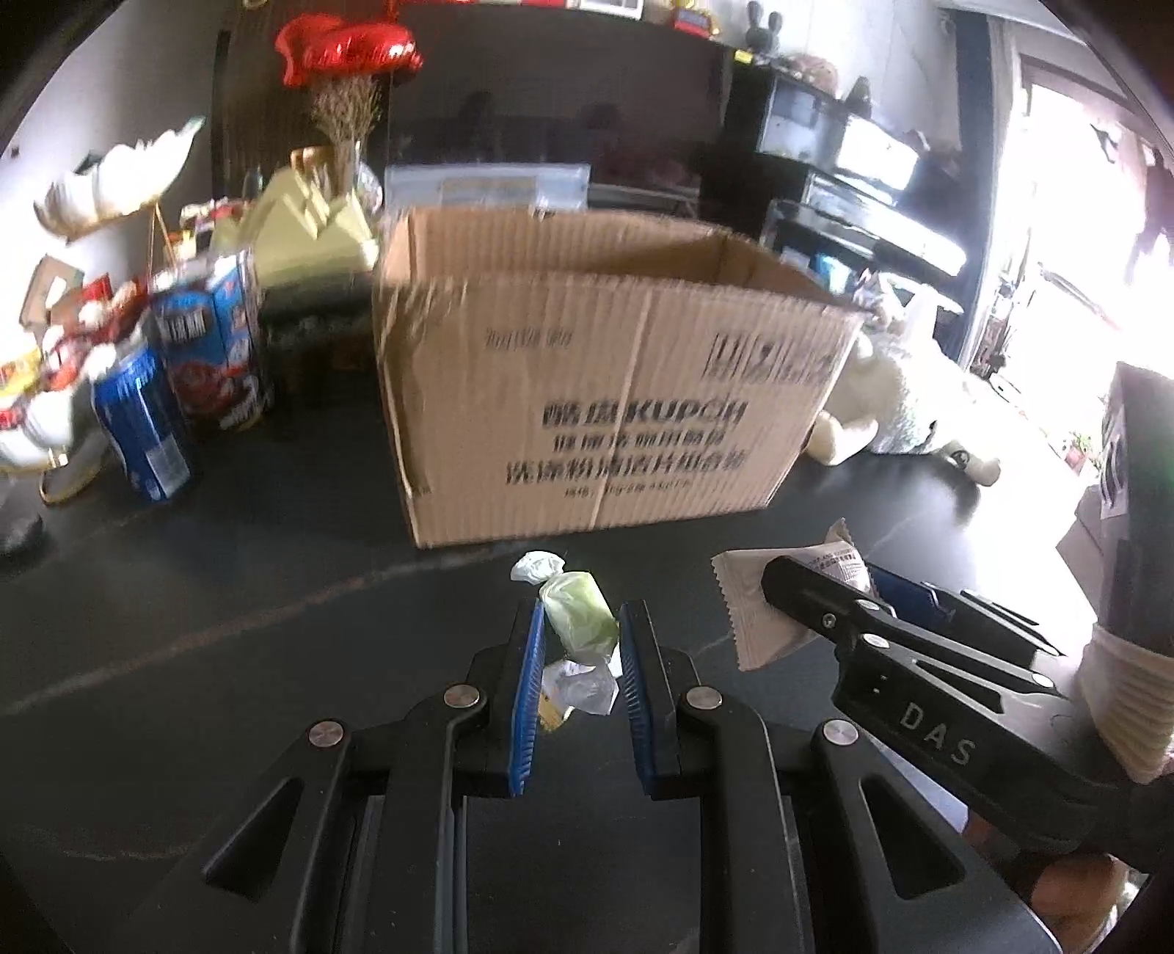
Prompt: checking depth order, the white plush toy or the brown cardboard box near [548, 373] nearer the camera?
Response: the brown cardboard box

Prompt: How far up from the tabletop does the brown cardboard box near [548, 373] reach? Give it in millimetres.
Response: 150 mm

